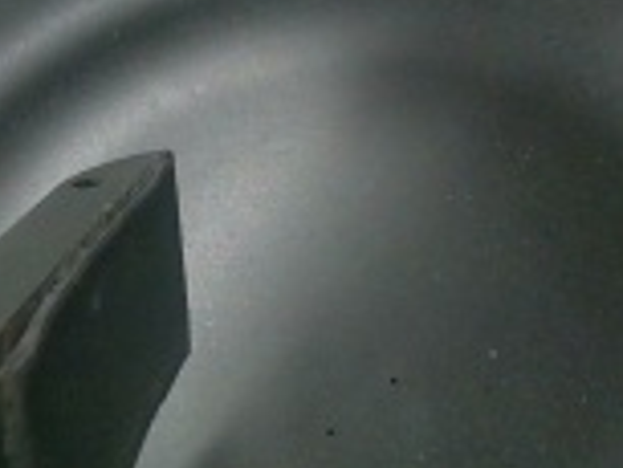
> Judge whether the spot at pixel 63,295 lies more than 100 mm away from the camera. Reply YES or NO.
NO
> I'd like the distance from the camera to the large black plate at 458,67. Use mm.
Estimated at 178 mm.
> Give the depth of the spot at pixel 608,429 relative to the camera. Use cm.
15.1 cm.
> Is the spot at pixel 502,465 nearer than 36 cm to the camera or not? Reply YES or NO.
YES
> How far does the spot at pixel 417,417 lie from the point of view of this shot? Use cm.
14.9 cm from the camera.
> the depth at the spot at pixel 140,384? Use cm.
The spot at pixel 140,384 sits about 9.0 cm away.
